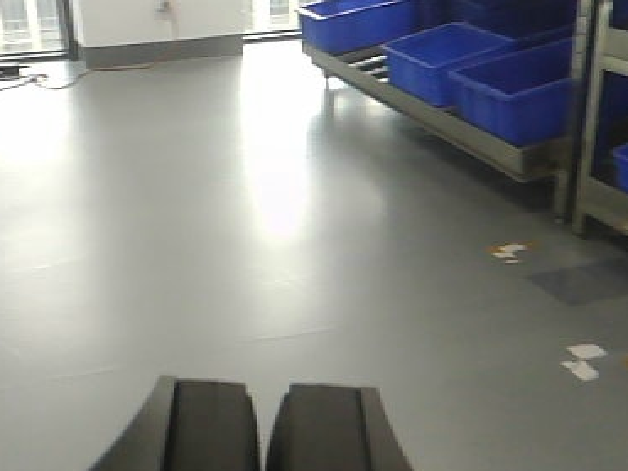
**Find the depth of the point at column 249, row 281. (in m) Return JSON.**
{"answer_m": 2.12}

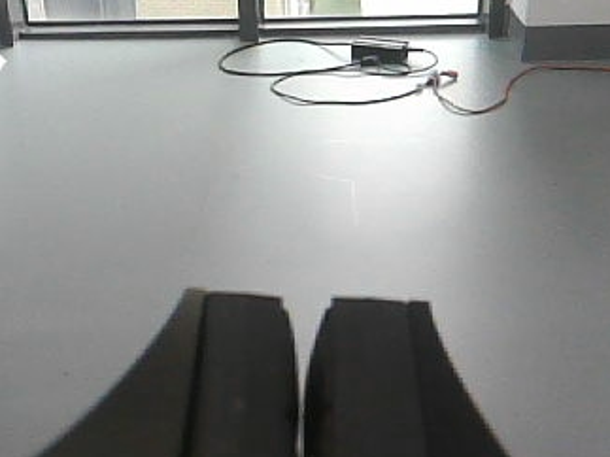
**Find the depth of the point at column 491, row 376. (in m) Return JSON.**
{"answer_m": 1.57}

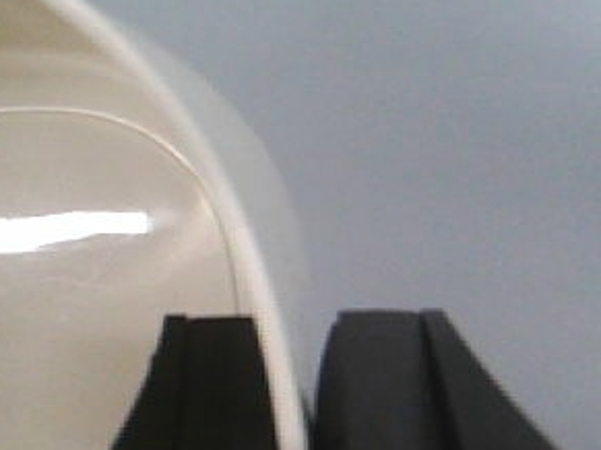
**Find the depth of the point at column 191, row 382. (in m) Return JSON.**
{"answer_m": 0.10}

